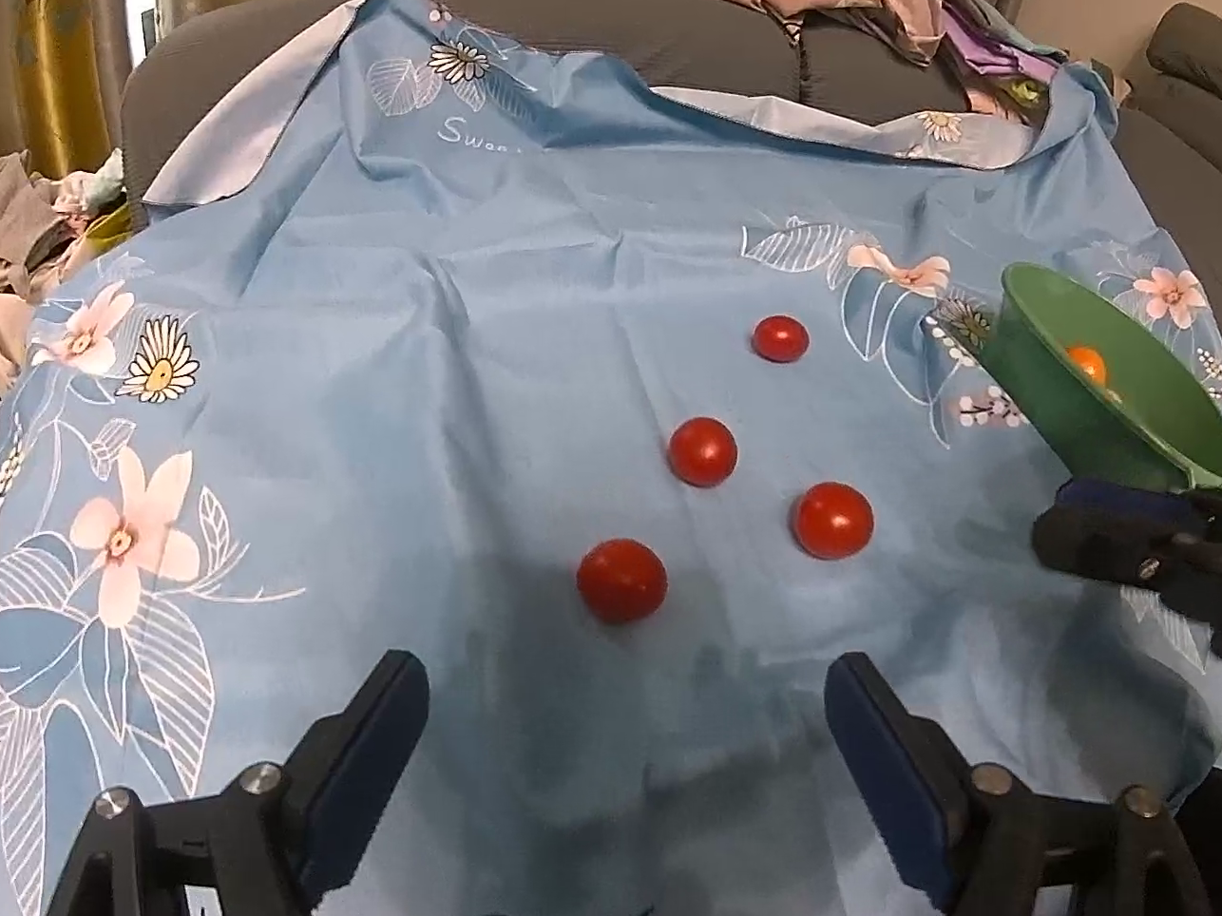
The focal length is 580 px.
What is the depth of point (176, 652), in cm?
15.8
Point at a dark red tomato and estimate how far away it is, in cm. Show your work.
Pixel: (623, 580)
Opposite edges: (603, 542), (641, 619)
Size in pixels = sqrt((641 - 603)^2 + (619 - 542)^2) = 86 px
Real size ≈ 2.8 cm
Depth = focal length * real size / size in pixels = 580 * 2.8 / 86 = 18.9 cm
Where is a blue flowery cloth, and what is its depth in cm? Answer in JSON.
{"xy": [354, 408], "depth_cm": 23.5}
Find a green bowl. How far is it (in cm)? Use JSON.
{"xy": [1131, 434], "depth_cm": 20.0}
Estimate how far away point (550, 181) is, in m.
0.403
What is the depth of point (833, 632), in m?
0.205
